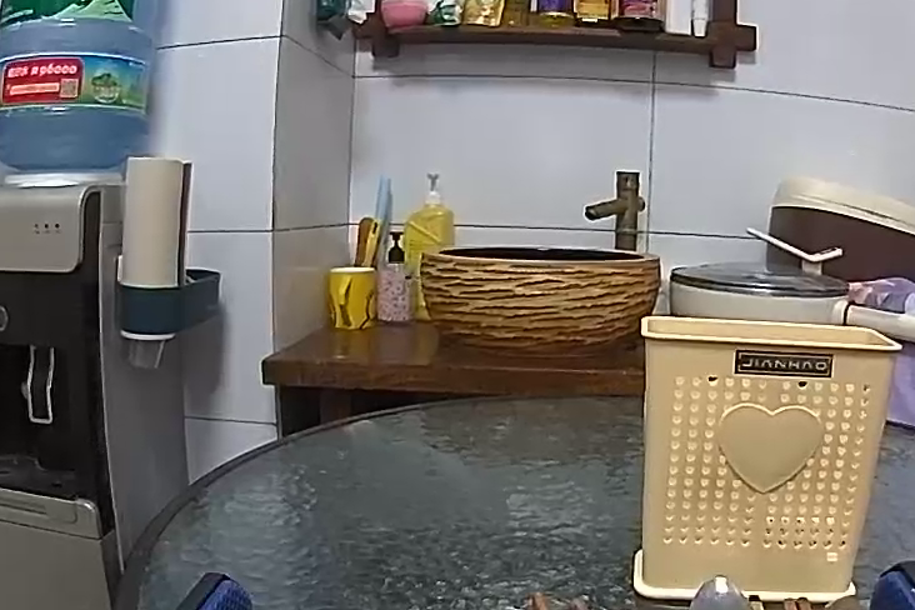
<question>Which way should the camera turn, left or right, for the cream perforated utensil holder located at (763,418) to still be visible after whatever is at the centre of the current view has left the frame?</question>
<answer>Right.</answer>
<question>To centre the cream perforated utensil holder located at (763,418) in a zoomed-in view, which direction should the image itself be dragged, right or left?</question>
<answer>Left.</answer>
